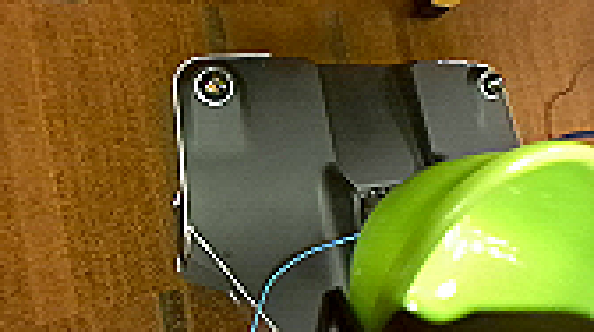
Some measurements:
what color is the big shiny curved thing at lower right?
Lime green
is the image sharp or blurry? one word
Blurry
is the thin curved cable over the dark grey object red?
No, that cable is light blue.
Tell me how far into the scene the wooden floor near (79, 178) sits, measured from the camera. (in m)
0.657 meters
